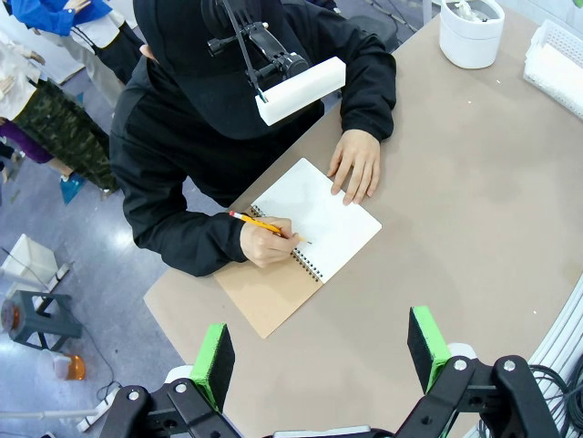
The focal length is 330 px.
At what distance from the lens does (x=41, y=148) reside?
56.66 inches

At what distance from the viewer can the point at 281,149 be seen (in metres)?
0.708

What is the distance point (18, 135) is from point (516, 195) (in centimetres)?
203.7

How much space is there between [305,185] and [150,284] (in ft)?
4.387

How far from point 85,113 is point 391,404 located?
6.346 ft

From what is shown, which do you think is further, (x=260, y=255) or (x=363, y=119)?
(x=363, y=119)

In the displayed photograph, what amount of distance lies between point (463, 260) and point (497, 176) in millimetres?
177

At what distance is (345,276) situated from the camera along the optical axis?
21.11 inches

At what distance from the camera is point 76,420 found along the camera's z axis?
144.3cm

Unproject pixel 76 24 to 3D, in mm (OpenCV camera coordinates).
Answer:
(-1016, -943, 1116)

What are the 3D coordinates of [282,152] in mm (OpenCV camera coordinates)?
(-17, -156, 715)

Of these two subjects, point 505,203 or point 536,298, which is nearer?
point 536,298

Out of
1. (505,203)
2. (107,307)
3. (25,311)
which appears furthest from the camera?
(107,307)

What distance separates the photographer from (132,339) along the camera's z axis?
1.543m

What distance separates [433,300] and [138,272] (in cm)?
160.7

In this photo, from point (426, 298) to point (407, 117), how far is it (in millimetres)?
351

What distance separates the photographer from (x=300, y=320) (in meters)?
0.531

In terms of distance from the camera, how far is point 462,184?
1.745 ft

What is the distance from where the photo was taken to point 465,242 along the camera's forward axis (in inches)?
19.65

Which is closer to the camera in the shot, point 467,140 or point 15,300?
point 467,140

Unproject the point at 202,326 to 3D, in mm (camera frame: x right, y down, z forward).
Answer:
(-162, 188, 573)

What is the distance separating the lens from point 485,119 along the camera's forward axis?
1.831ft

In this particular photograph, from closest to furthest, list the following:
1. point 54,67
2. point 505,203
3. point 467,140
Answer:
point 505,203, point 467,140, point 54,67
